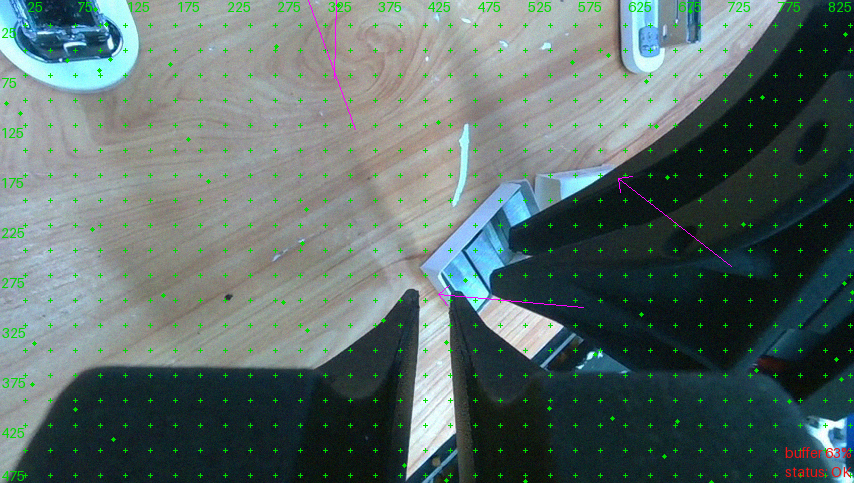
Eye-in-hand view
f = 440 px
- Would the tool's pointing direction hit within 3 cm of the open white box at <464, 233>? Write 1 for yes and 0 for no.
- 1
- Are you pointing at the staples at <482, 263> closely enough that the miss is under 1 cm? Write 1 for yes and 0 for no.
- 0
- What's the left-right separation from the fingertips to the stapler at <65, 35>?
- 8.4 cm to the left.
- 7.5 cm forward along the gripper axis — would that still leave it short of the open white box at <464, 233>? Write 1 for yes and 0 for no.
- 0
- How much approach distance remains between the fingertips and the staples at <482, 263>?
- 2.7 cm.
